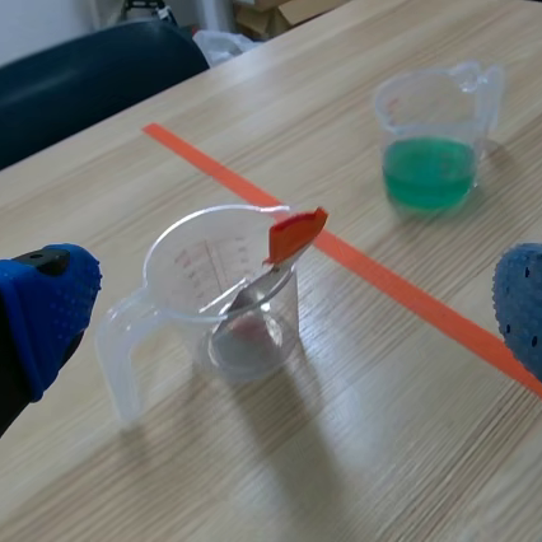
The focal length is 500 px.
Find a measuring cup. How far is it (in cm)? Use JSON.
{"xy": [211, 252], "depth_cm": 34.1}
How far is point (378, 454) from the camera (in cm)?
28.1
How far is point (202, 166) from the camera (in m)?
0.523
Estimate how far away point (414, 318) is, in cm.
34.4
